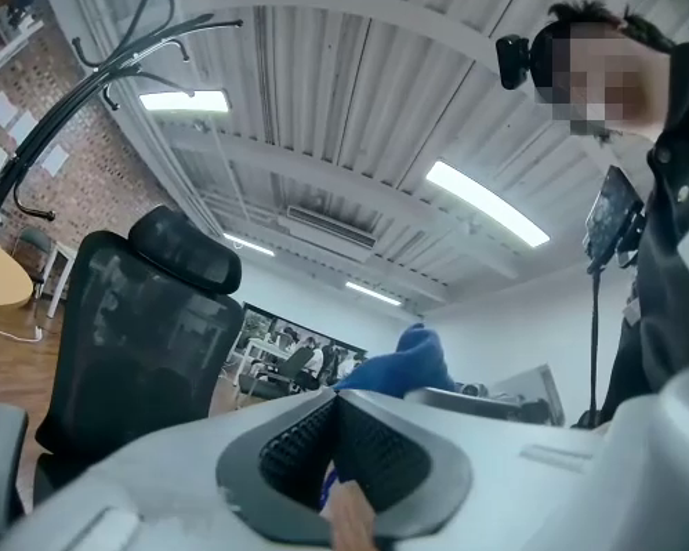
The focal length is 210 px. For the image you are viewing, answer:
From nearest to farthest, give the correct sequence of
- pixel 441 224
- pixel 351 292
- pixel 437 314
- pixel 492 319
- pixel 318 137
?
pixel 318 137
pixel 441 224
pixel 492 319
pixel 437 314
pixel 351 292

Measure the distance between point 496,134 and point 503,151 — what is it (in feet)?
0.569

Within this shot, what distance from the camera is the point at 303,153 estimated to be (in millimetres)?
2215

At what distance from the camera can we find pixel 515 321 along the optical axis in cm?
222.4

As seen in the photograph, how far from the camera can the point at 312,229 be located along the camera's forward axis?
297.3cm

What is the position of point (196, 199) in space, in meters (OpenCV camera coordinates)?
(-2.666, -1.412, 3.167)

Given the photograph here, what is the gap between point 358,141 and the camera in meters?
1.879

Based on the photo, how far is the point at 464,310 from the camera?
320.6 centimetres

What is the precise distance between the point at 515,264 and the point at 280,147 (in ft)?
10.637

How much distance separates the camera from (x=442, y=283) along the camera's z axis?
3721 mm

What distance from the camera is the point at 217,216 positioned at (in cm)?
375.9

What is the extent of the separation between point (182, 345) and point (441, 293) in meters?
3.842

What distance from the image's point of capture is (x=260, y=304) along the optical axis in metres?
4.237

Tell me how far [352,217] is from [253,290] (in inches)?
108.54

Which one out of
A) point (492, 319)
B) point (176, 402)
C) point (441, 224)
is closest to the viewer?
point (176, 402)

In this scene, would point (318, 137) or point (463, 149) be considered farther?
point (318, 137)

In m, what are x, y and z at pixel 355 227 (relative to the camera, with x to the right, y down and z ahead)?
(0.176, -0.754, 3.208)

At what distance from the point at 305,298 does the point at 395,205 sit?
2863 mm

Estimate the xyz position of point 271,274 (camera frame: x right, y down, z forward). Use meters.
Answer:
(-1.612, -0.034, 4.424)

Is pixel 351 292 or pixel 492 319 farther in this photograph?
pixel 351 292

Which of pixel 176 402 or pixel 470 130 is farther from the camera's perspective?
pixel 470 130

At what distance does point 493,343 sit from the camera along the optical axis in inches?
95.74

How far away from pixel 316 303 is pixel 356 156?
3064 mm
